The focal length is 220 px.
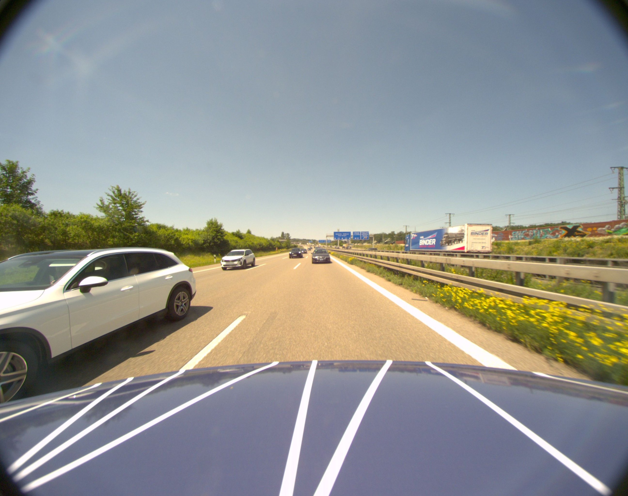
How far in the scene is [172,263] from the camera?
5.19m

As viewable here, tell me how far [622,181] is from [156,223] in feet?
235

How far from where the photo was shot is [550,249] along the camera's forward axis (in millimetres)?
32460

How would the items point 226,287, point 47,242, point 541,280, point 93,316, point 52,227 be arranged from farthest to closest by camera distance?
point 47,242, point 52,227, point 226,287, point 541,280, point 93,316

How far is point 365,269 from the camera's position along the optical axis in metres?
14.7

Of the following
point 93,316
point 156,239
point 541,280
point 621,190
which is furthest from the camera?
point 621,190

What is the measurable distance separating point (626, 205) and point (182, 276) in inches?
2304

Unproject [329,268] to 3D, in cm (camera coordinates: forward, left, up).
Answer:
(1708, -109, -138)

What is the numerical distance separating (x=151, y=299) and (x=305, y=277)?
8634 millimetres

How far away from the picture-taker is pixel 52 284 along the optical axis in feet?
12.4

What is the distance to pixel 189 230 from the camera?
1736 inches

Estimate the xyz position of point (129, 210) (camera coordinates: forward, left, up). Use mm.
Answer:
(24752, 20889, 4507)

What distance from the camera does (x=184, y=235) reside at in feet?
120

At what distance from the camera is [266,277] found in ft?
42.5

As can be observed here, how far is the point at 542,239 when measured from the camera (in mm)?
36054

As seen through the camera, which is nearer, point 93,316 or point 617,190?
point 93,316

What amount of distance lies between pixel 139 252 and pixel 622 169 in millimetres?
70477

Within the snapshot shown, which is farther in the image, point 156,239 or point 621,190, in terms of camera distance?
point 621,190

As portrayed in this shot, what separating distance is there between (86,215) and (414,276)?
29856mm

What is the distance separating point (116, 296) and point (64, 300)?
0.63 meters

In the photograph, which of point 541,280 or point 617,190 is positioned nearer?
point 541,280

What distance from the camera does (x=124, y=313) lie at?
3.51 metres

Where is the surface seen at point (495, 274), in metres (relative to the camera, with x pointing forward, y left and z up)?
(4.61, -3.77, -0.49)
